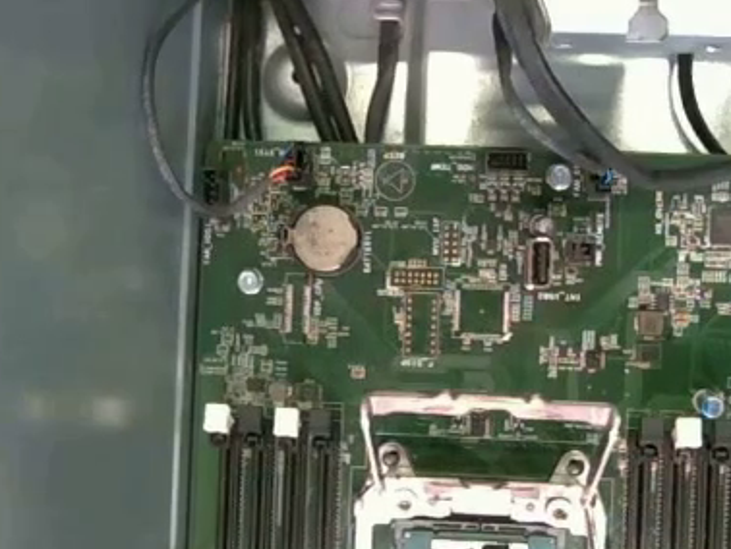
Kindly provide the distance between the spot at pixel (28, 107) and the spot at pixel (474, 358). I need it in centimeters. No need to be exact.
14
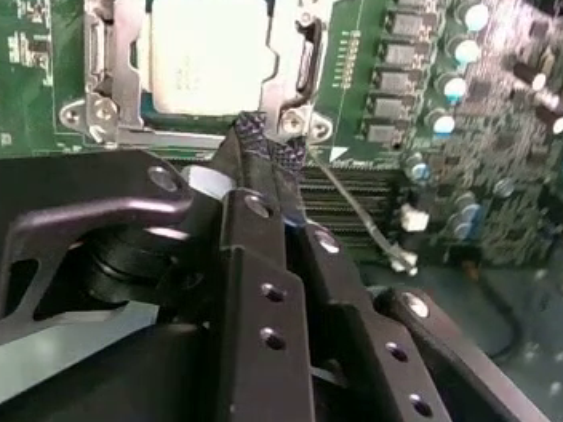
Kindly provide the distance between the spot at pixel (287, 320) and the spot at pixel (506, 191). I need it in centimeters. No need to be exact.
21
